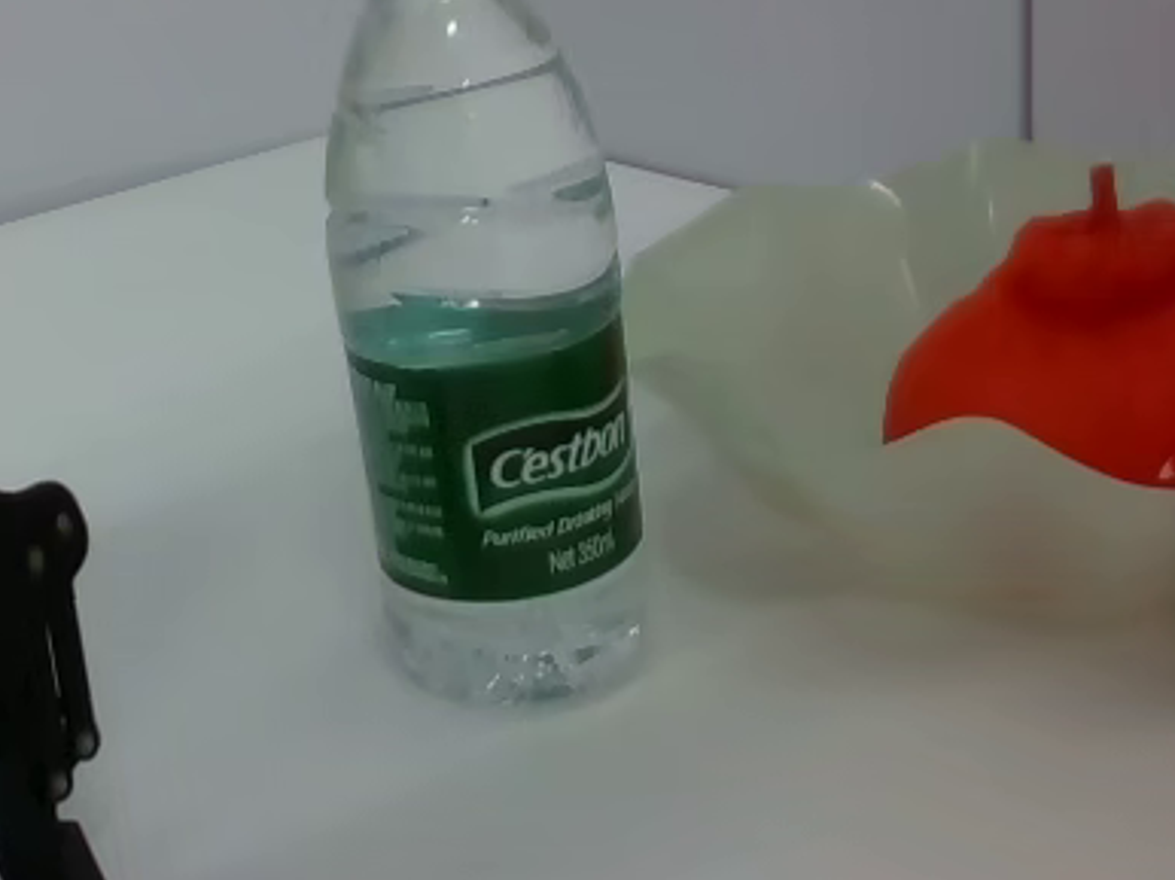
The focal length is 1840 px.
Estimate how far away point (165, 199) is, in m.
0.871
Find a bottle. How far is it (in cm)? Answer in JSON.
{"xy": [473, 232], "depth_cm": 36.5}
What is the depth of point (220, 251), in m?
0.783
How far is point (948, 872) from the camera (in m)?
0.338
